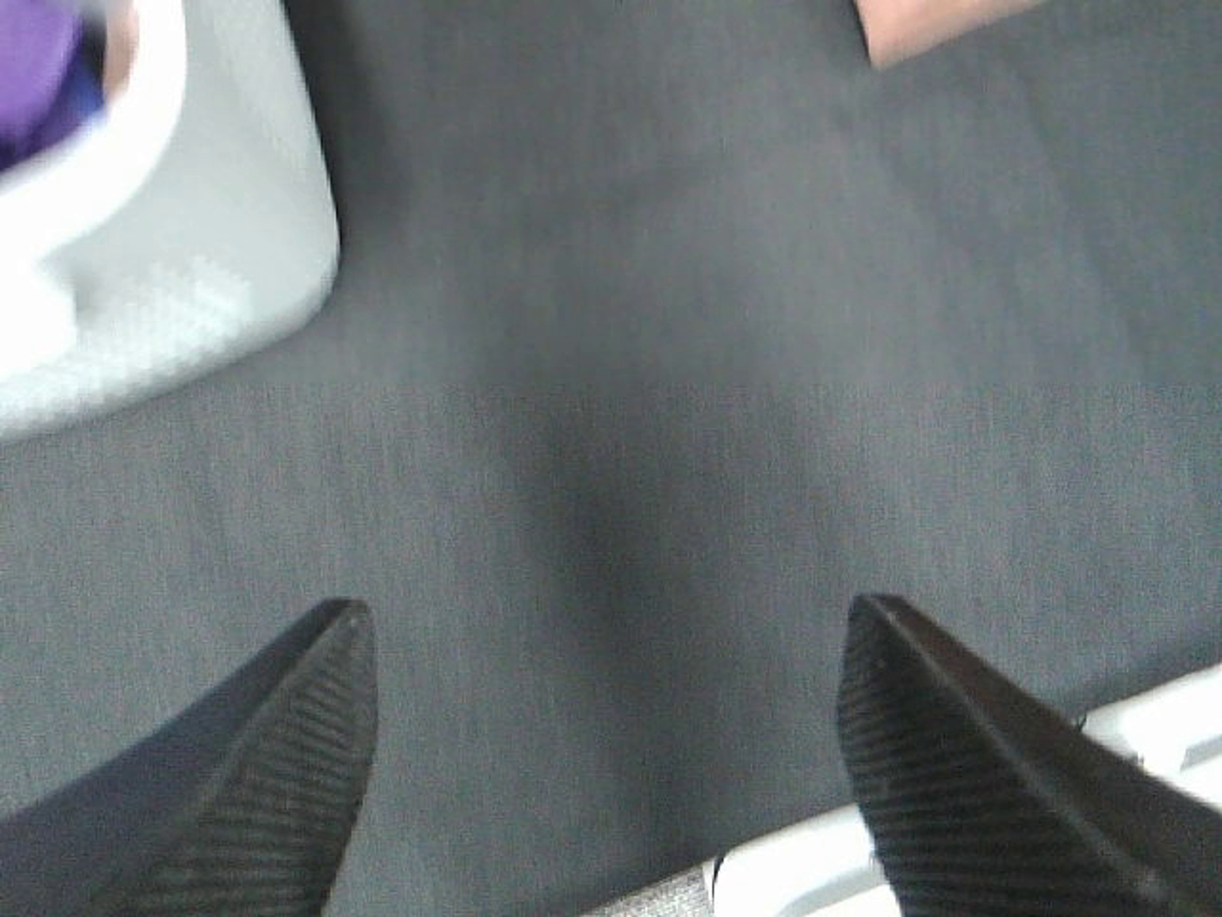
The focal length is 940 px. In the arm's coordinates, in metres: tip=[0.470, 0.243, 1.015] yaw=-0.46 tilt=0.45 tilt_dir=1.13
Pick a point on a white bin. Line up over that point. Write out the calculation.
White bin: at (172, 237)
Spot straight below the gripper: (599, 549)
Offset right in the image ≈ -0.124 m
Offset up in the image ≈ 0.094 m
Image right, in the arm's axes = (cos(yaw), sin(yaw)) = (cos(-0.46), sin(-0.46)) = (0.896, -0.444)
Image up, in the arm's axes = (-sin(yaw), cos(yaw)) = (0.444, 0.896)
Move = offset right * image right + offset up * image up = -0.124 * (0.896, -0.444) + 0.094 * (0.444, 0.896) = (-0.069, 0.139) m
Goal = tip + move = (0.470, 0.243) + (-0.069, 0.139) = (0.401, 0.382) m
Distance to move = sqrt((-0.069)^2 + 0.139^2) = 0.155 m
Lined up already (within 0.02 m)? 0.155 >= 0.02, so no
